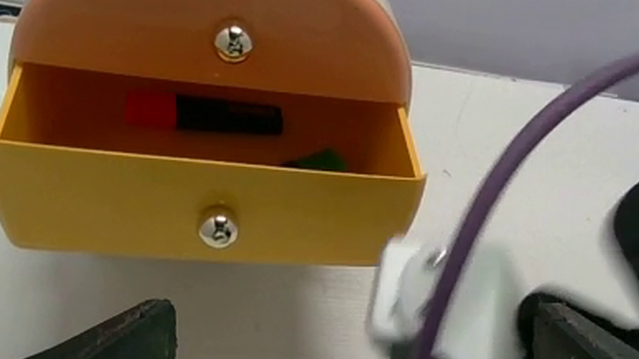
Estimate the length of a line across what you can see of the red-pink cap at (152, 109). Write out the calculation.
True size ≈ 3.1 cm
Endpoints: (125, 109), (175, 109)
Size in the image = 175 − 125 = 50 px
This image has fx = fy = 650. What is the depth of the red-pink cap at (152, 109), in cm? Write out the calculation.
Depth = focal length × true size ÷ size in the image = 650 × 3.1 ÷ 50 = 40.3 cm
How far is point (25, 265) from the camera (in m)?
0.454
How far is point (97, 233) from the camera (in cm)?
34.7
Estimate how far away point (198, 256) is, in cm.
37.0
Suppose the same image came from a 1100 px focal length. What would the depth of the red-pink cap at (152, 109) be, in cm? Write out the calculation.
Depth = focal length × true size ÷ size in the image = 1100 × 3.1 ÷ 50 = 68.2 cm
